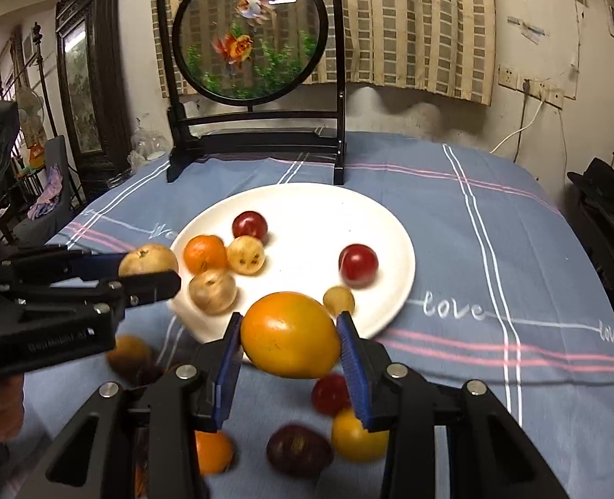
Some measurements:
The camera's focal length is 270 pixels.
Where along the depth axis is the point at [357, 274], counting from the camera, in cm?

Roughly 24.3 centimeters

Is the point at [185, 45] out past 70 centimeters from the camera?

No

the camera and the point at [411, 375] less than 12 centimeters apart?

Yes

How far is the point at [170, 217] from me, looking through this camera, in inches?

Roughly 14.3 inches

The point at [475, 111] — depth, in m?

Roughly 0.821 meters

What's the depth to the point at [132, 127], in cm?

Roughly 129.2 centimeters

